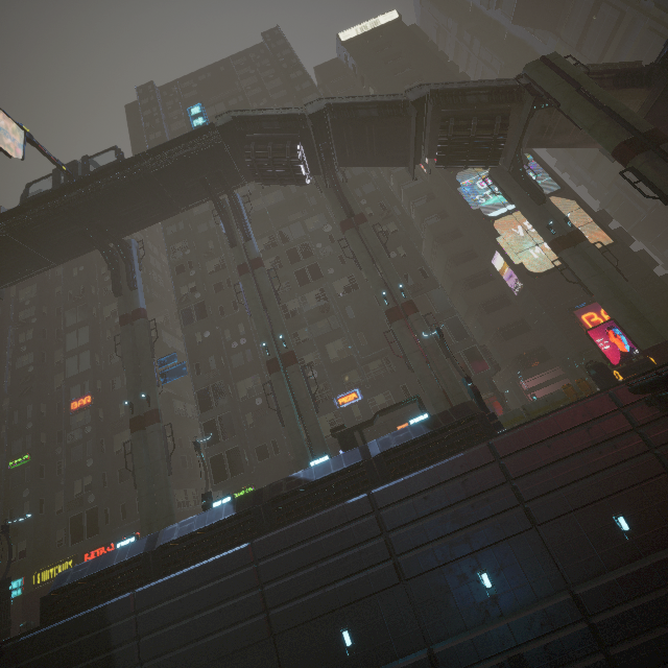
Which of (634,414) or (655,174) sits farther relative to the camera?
(655,174)

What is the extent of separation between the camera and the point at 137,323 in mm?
27094

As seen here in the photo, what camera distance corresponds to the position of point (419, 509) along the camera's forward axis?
14.9 metres

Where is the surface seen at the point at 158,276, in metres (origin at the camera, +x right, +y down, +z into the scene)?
(-25.52, -8.41, 48.47)

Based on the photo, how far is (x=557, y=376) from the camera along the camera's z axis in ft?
93.6

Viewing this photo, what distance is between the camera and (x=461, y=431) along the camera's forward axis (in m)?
16.5

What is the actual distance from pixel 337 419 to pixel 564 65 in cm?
2791

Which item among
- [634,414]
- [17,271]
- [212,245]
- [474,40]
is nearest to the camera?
[634,414]

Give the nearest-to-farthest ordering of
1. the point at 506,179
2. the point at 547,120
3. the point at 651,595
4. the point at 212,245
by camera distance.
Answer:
the point at 651,595 → the point at 547,120 → the point at 506,179 → the point at 212,245

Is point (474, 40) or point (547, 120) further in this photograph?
point (474, 40)

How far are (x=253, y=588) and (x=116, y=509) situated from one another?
20708 mm

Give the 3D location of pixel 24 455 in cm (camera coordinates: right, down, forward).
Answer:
(-2801, 1101, 3023)

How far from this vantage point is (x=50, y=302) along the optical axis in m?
39.2

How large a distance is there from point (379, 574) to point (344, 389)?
51.9 feet

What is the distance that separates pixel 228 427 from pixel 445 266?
2731 centimetres

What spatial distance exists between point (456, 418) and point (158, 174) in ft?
90.0

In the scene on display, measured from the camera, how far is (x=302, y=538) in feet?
50.1

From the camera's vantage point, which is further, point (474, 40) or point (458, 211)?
point (474, 40)

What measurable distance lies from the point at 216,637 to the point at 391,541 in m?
8.57

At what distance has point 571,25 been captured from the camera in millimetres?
47438

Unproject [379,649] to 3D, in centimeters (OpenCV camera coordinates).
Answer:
(183, 1271, 1345)

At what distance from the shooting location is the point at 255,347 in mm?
32188

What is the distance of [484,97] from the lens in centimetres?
2184
